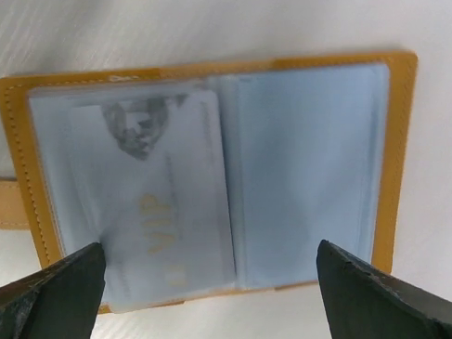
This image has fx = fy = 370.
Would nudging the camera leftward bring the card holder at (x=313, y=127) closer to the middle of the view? No
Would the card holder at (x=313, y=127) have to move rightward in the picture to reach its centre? No
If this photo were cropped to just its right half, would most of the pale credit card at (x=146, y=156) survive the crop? No
